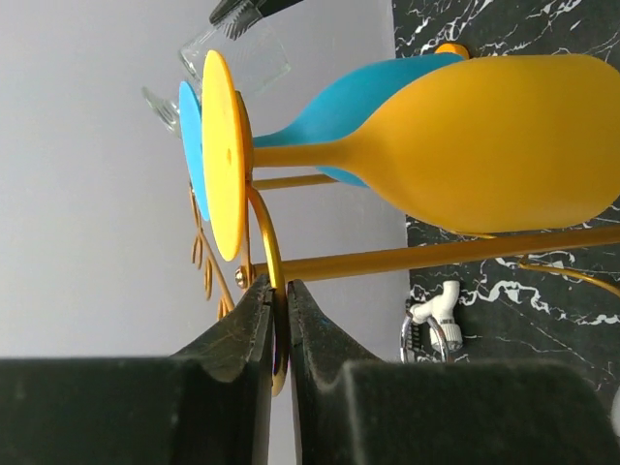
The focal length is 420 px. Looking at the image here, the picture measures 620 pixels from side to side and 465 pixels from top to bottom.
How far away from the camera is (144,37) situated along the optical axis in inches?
21.58

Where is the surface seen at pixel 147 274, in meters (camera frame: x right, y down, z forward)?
(-0.212, 0.055, 0.535)

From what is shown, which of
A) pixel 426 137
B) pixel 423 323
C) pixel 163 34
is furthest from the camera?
pixel 423 323

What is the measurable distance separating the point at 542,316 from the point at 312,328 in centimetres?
41.4

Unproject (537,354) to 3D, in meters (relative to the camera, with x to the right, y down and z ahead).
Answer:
(0.233, 0.125, 0.438)

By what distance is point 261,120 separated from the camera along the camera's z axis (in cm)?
59.4

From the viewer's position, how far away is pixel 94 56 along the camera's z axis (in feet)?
1.738

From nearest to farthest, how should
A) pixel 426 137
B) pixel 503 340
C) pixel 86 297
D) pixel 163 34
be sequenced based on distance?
1. pixel 426 137
2. pixel 503 340
3. pixel 86 297
4. pixel 163 34

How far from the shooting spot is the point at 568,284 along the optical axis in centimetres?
40.3

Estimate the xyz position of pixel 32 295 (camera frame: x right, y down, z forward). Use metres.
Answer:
(-0.342, 0.078, 0.493)

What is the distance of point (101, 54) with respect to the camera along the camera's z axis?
0.532 meters

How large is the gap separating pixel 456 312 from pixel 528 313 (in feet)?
0.368

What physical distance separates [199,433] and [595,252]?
429mm

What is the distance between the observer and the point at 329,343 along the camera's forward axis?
0.285 ft

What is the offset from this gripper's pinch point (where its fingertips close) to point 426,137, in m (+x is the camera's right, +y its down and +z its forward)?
(0.054, -0.055, 0.010)

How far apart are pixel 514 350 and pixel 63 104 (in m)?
0.615

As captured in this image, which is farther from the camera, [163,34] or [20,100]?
[163,34]

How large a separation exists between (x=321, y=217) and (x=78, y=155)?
1.097 feet

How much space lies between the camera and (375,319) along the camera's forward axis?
63.2 centimetres

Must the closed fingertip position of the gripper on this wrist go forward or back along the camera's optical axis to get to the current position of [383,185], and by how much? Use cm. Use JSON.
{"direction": "forward", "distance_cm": 2.0}

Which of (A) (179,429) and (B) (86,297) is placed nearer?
(A) (179,429)

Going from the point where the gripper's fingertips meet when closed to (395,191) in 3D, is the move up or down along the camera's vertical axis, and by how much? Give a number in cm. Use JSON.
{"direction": "up", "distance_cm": 3.6}

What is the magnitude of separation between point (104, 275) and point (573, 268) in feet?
1.713

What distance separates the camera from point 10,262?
0.488 metres

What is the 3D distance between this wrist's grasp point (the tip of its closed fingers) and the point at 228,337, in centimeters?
6.1

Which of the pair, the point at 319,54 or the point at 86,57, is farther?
the point at 319,54

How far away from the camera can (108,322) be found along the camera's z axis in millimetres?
517
